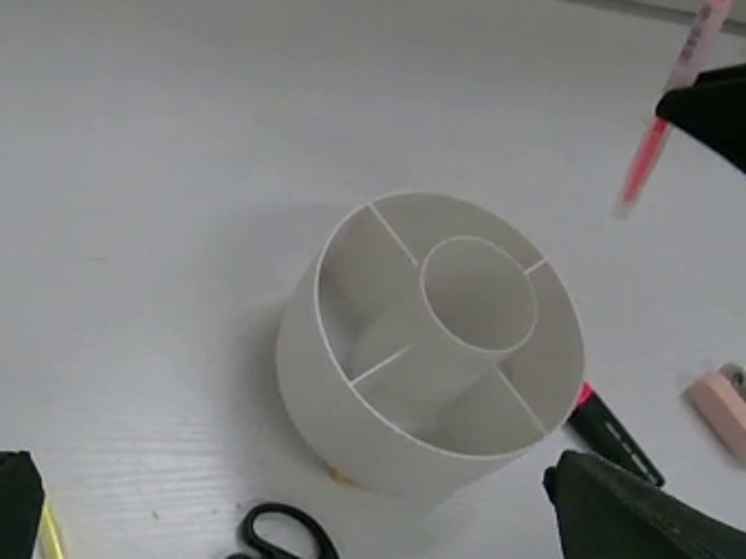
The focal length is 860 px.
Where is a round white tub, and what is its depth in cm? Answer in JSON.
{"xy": [430, 346], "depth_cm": 39.8}
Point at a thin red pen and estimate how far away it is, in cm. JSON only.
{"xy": [698, 45], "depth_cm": 33.2}
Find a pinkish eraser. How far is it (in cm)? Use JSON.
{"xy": [736, 408], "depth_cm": 56.7}
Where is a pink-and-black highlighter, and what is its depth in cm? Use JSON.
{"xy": [615, 434], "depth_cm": 53.5}
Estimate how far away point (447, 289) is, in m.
0.430
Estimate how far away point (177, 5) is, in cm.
57.2
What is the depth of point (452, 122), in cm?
61.6
